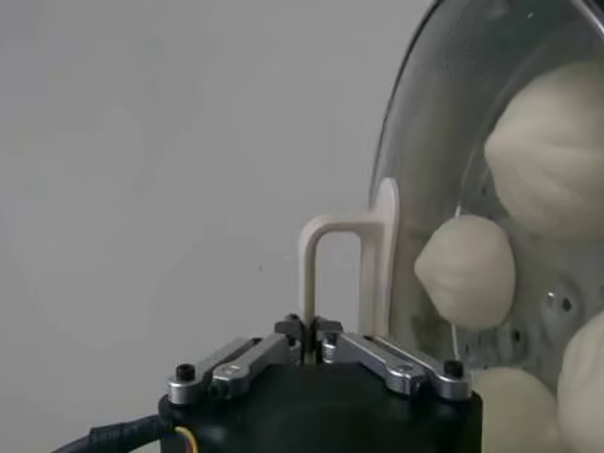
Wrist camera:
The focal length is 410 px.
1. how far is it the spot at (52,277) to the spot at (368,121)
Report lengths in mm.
451 mm
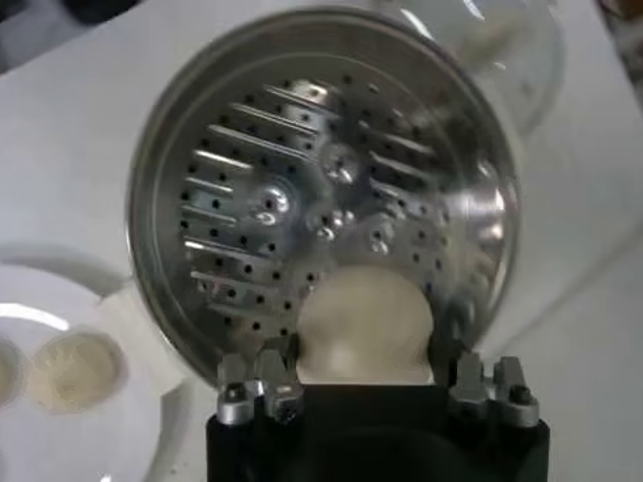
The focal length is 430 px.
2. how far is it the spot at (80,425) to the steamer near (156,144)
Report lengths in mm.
350 mm
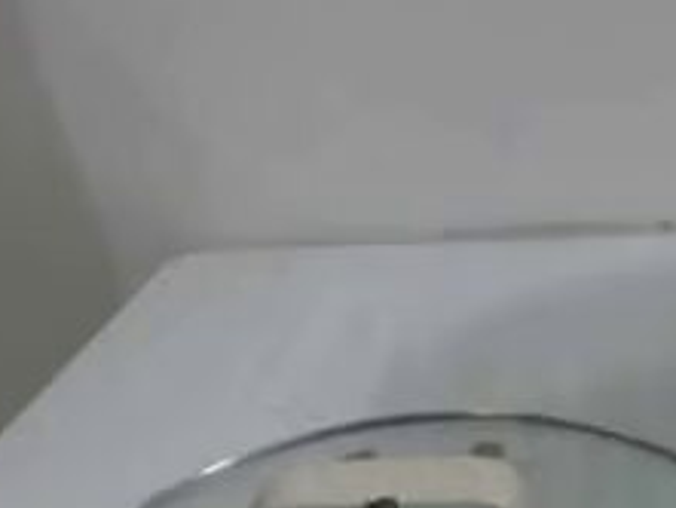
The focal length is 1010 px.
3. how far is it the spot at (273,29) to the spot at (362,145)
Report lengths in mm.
89 mm
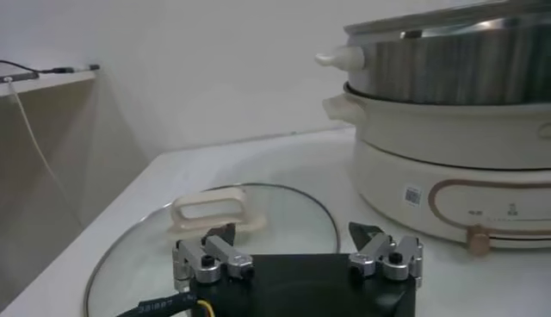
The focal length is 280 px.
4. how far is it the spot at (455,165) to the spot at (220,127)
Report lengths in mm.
519 mm
